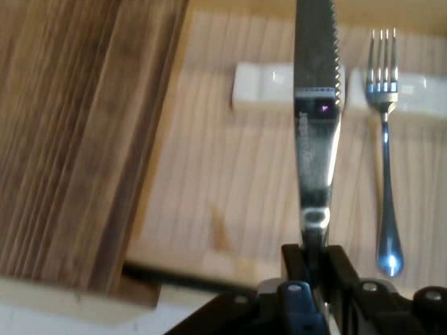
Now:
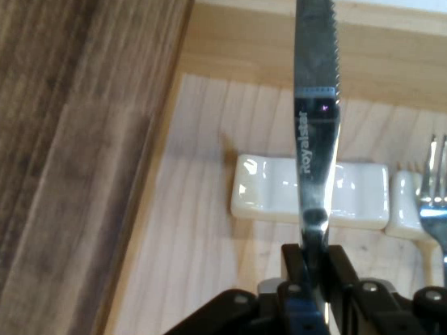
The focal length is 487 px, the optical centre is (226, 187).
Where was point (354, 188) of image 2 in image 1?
hidden
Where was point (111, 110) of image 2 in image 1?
[151, 11]
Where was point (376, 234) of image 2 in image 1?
hidden
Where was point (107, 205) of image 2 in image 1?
[151, 68]
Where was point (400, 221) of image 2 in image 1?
[353, 103]
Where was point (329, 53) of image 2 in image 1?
moved
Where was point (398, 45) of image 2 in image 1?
out of view
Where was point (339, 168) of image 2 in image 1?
hidden
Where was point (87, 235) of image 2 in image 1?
[139, 87]
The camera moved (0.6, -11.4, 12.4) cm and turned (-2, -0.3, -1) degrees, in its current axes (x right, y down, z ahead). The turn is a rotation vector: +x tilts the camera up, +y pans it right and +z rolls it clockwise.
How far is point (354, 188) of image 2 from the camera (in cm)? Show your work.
In image 1: hidden, so can't triangulate
Depth by eye ≈ 32.8 cm
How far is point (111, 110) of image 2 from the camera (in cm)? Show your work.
In image 1: (151, 11)
Lens distortion: small
Without the rotation = (151, 11) rotated by (2, 0.3, 1) degrees = (156, -10)
Parallax in y = -10 − 110 = -120 px
Pixels from centre = -10 − 187 = -197 px
Depth = (focal length × move down − pixels from centre × move ahead) ÷ parallax = (487 × (-11.4) − (-197) × 12.4) ÷ (-120) = (-5551.8 − (-2442.8)) ÷ (-120) = -3109 ÷ (-120) = 25.9 cm
